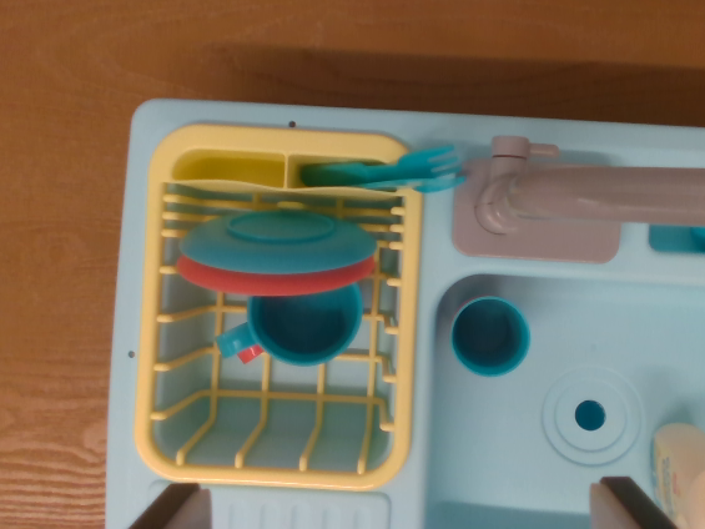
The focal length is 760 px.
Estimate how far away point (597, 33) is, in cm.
49.3
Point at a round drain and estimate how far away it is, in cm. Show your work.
Pixel: (592, 407)
Opposite edges: (543, 416), (640, 416)
Span in the image = 640 - 543 = 97 px
Actual span ~ 5.8 cm
Distance = focal length * actual span / span in the image = 760 * 5.8 / 97 = 45.4 cm
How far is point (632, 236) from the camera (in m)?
0.39
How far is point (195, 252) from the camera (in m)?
0.36
